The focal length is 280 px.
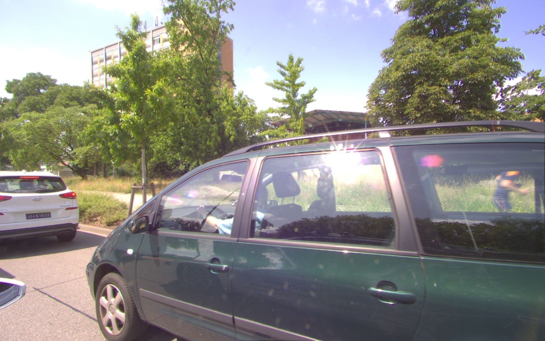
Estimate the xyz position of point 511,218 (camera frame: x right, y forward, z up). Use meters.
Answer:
(1.95, 2.28, -0.33)

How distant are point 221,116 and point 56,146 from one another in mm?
22055

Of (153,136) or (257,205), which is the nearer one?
(257,205)

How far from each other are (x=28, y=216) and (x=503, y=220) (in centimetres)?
759

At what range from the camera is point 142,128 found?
25.8ft

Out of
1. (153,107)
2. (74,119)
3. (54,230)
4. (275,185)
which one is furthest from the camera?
(74,119)

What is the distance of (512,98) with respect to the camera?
16815 millimetres

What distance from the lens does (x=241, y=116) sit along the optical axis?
60.4 ft

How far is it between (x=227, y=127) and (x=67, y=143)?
24314 millimetres

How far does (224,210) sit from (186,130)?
1746cm

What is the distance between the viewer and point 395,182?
1326mm

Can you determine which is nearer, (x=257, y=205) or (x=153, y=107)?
(x=257, y=205)

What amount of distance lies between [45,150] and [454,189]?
3488 cm

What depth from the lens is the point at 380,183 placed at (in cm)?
147

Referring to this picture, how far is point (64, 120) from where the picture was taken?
28.2 meters

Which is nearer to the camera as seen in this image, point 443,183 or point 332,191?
point 443,183

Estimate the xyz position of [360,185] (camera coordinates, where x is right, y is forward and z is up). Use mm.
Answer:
(485, 1537, -55)

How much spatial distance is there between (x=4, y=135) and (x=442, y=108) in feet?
74.2

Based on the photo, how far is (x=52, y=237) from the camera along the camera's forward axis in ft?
23.4

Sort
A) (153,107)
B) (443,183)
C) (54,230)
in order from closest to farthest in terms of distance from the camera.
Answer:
(443,183), (54,230), (153,107)

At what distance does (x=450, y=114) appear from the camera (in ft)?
40.4

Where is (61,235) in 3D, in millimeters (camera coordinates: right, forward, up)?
(-4917, 6475, -1324)

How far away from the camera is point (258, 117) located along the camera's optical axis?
17.9m
